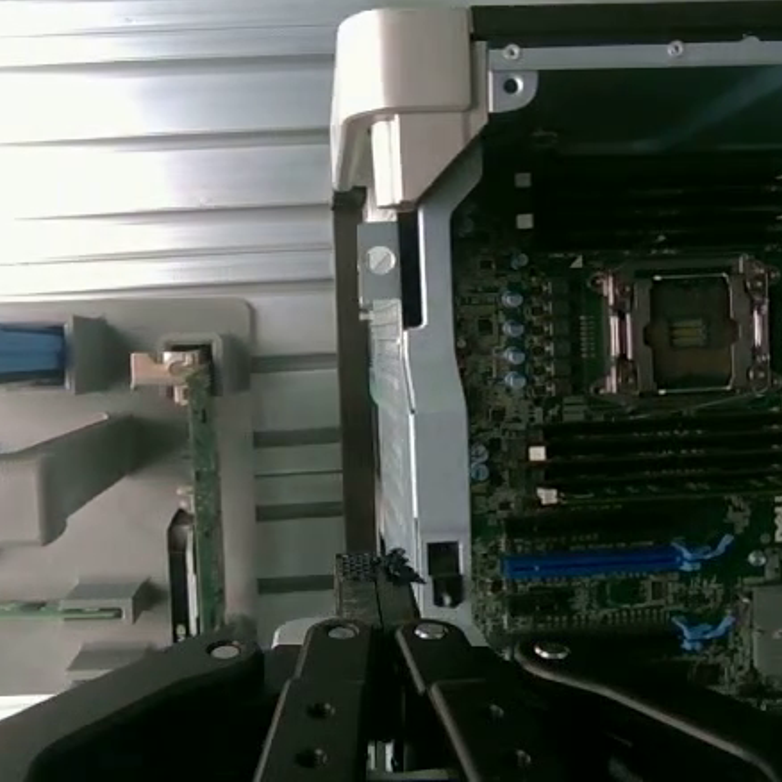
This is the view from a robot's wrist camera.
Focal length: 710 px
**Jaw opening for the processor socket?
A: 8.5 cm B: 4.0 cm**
A

